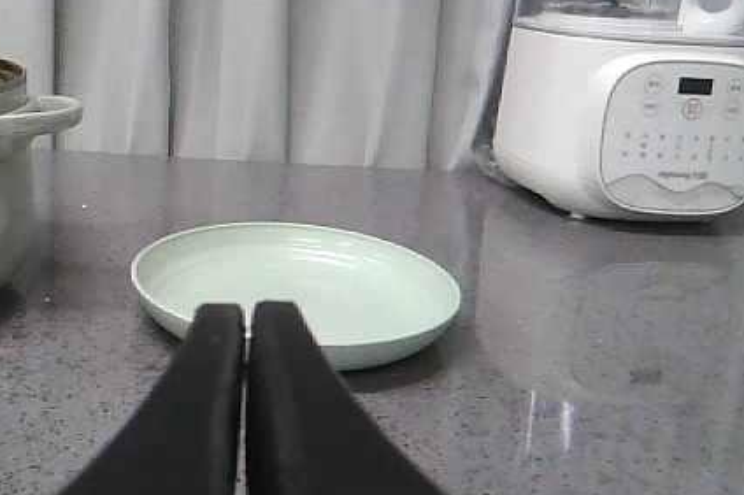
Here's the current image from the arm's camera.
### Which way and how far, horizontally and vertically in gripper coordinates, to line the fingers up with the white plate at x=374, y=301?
To center the white plate at x=374, y=301 on the tool axis, the gripper moves 8.2 cm right and 21.2 cm down.

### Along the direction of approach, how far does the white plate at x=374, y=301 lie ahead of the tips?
For the fingertips to be even with the white plate at x=374, y=301, the arm must advance 36.9 cm.

